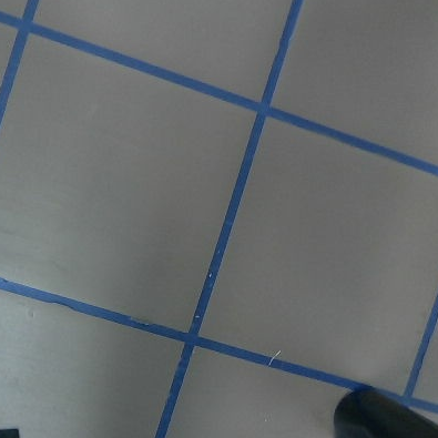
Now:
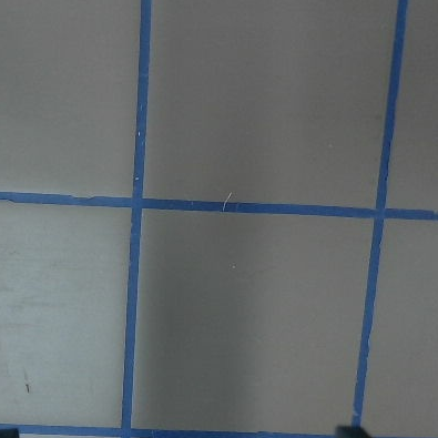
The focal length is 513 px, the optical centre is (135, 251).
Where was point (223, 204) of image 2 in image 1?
[270, 359]
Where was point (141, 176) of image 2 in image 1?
[201, 315]
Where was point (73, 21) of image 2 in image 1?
[177, 157]
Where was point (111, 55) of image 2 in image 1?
[203, 197]
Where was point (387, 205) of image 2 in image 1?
[414, 395]
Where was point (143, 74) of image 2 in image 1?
[228, 222]
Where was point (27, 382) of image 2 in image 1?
out of view
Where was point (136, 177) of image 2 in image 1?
[197, 316]
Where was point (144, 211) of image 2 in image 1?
[196, 348]
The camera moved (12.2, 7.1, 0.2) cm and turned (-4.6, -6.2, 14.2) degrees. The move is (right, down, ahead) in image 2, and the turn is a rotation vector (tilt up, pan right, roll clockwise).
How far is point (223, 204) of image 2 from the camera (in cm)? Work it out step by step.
Same point in image 1: (270, 359)
Lens distortion: small
With the camera's turn undone = (270, 359) rotated by (4.6, 6.2, -14.2) degrees = (347, 276)
Parallax in x = 347 - 223 = 124 px
Pixels from centre = 347 - 135 = 212 px
Depth = (focal length * move right - pixels from centre * move ahead) / parallax = (513 * 12.2 - 212 * 0.2) / 124 = (6258.6 - 42.4) / 124 = 6216.2 / 124 = 50.1 cm
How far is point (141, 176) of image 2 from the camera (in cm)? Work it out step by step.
Same point in image 1: (201, 315)
Lens distortion: small
With the camera's turn undone = (201, 315) rotated by (4.6, 6.2, -14.2) degrees = (266, 249)
Parallax in x = 266 - 141 = 125 px
Pixels from centre = 266 - 135 = 131 px
Depth = (focal length * move right - pixels from centre * move ahead) / parallax = (513 * 12.2 - 131 * 0.2) / 125 = (6258.6 - 26.2) / 125 = 6232.4 / 125 = 49.9 cm
